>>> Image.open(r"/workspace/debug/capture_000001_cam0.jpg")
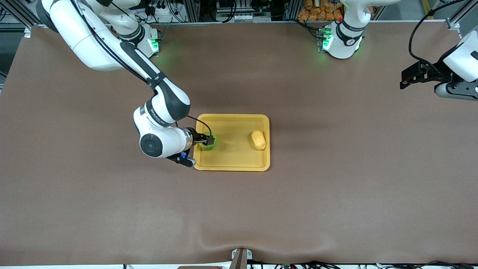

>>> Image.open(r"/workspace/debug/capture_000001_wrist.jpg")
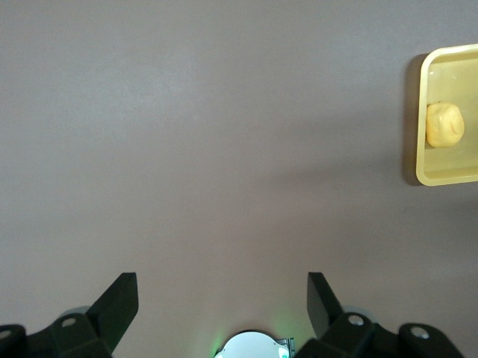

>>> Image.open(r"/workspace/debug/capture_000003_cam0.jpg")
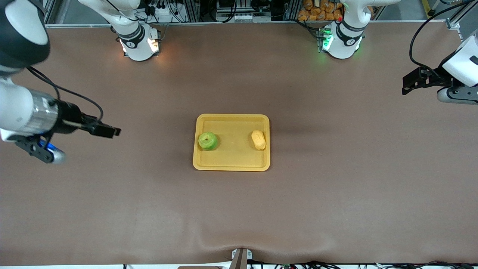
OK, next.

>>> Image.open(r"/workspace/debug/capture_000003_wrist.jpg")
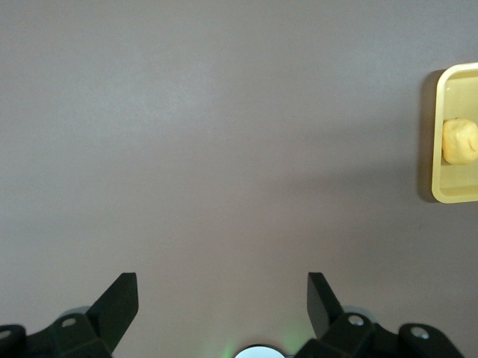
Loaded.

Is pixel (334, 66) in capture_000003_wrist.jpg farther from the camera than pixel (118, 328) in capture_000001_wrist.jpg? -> yes
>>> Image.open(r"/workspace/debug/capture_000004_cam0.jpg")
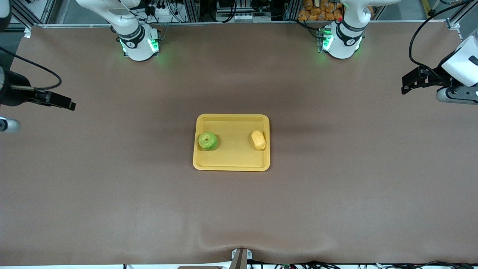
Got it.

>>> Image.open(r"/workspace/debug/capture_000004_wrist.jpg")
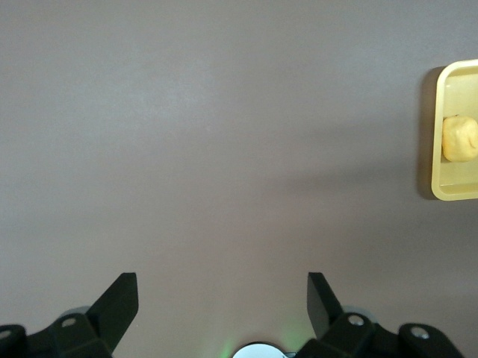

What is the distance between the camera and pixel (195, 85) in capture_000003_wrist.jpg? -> 567 mm
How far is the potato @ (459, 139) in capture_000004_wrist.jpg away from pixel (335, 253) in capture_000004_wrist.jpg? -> 317 mm
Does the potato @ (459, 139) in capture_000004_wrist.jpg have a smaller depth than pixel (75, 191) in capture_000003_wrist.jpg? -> yes
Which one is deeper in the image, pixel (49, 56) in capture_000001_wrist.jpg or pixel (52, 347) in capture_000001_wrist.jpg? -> pixel (49, 56) in capture_000001_wrist.jpg
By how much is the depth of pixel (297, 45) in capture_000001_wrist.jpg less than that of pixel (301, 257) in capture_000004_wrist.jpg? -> 82 mm
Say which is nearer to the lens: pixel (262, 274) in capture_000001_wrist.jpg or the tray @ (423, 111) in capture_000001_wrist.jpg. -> the tray @ (423, 111) in capture_000001_wrist.jpg
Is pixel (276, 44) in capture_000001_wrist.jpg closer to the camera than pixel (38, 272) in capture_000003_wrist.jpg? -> yes
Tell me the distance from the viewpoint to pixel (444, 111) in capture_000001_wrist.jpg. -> 534 mm
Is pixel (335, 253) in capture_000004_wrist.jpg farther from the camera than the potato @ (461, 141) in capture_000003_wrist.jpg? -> yes
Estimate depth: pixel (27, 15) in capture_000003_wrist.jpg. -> 555 mm
